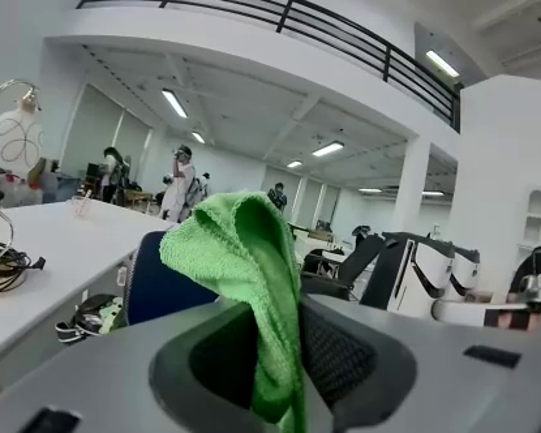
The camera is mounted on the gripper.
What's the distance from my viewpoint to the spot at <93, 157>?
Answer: Depth: 3.42 m.
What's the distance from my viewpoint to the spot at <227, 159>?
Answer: Depth: 5.75 m.
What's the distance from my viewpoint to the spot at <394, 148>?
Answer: Depth: 3.30 m.
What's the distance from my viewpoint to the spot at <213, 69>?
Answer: Depth: 2.40 m.
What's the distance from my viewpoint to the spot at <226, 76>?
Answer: Depth: 2.52 m.
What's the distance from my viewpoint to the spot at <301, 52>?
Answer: Depth: 1.76 m.
